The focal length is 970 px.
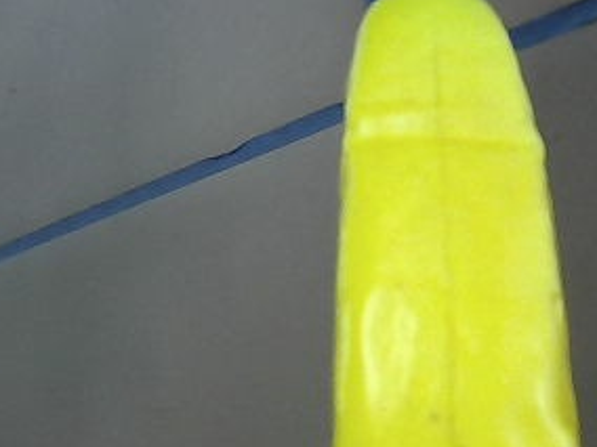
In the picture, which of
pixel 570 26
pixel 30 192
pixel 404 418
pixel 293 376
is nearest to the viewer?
pixel 404 418

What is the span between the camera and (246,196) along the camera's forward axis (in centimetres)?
45.1

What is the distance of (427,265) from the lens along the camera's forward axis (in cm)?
14.2

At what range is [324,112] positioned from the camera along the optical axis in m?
0.422

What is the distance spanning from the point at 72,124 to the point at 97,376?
160mm

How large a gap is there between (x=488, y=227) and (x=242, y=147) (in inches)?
12.73

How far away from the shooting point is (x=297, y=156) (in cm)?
43.1

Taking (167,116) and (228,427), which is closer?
(228,427)

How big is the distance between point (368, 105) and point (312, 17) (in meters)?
0.288

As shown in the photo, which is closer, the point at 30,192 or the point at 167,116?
the point at 167,116

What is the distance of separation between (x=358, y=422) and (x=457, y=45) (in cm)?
6.8

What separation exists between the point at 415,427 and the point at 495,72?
0.212ft

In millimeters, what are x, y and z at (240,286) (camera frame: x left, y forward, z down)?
(26, 443, 29)

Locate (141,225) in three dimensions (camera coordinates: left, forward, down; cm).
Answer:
(8.1, 51.3, 0.1)

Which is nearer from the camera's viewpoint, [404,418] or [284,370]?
[404,418]

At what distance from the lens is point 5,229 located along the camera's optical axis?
629 mm

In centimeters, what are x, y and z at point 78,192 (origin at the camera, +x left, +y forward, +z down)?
(12.5, 56.9, -1.8)

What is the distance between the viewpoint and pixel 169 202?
0.499 m

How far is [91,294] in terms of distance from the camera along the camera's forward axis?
53.8cm

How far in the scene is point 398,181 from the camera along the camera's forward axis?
0.151 meters

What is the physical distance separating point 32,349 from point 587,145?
370 mm

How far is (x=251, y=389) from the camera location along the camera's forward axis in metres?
0.424

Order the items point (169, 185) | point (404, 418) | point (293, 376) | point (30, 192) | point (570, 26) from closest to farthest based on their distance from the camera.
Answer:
point (404, 418) < point (570, 26) < point (293, 376) < point (169, 185) < point (30, 192)
